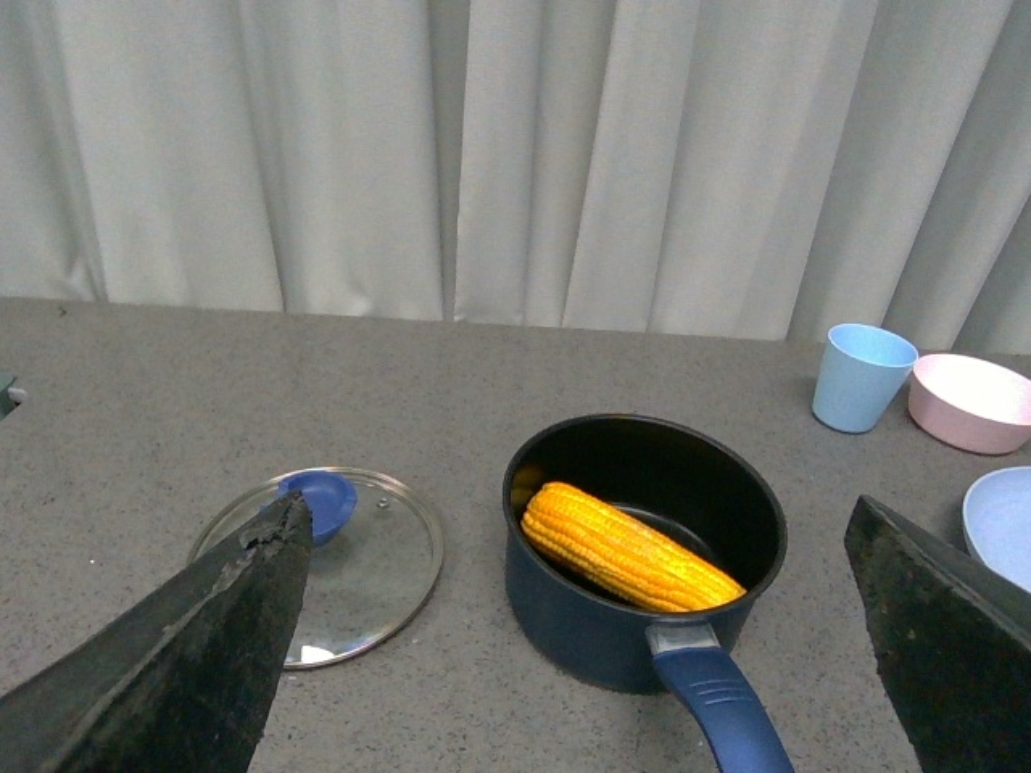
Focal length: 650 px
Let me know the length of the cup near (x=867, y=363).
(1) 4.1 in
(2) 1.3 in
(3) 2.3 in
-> (1)
